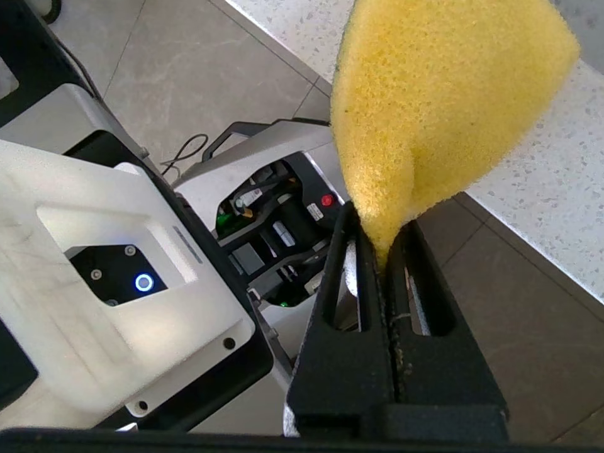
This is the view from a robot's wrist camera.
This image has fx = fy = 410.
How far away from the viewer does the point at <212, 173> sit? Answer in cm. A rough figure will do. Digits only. 132
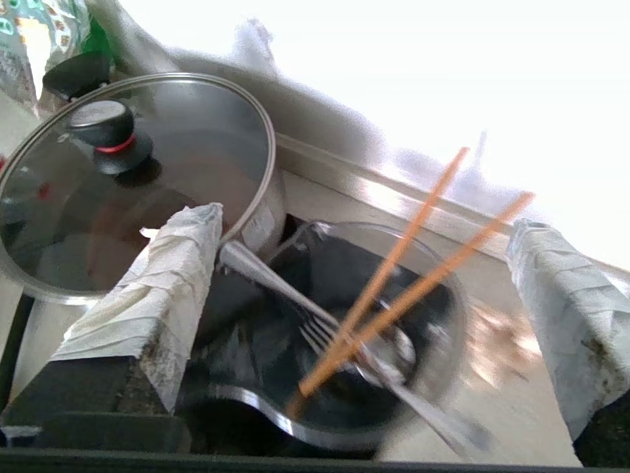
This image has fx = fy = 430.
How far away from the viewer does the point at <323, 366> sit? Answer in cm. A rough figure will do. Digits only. 37
